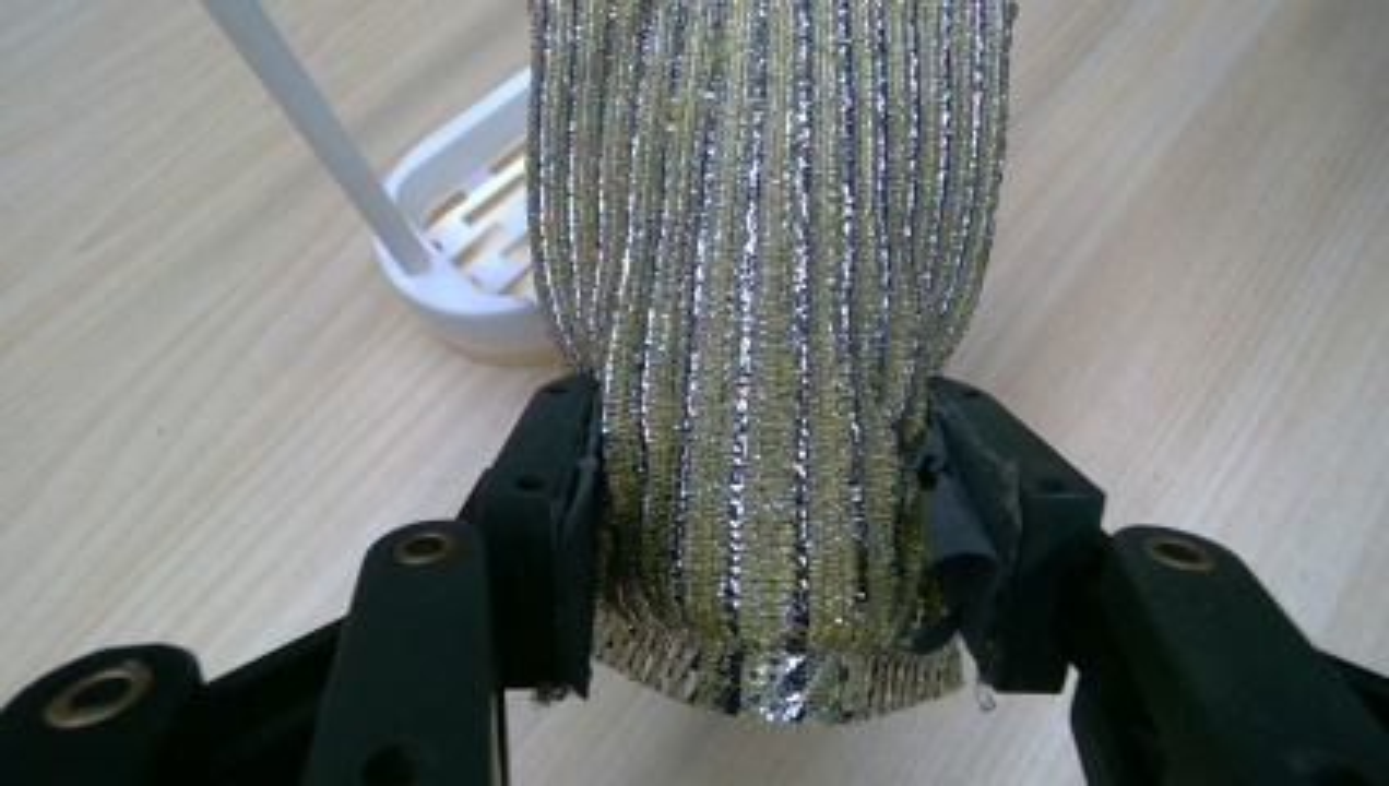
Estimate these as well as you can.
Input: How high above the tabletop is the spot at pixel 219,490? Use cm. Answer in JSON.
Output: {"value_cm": 0.0}
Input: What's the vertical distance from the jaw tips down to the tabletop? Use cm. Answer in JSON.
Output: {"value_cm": 5.8}
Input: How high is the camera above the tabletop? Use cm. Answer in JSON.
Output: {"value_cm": 16.5}
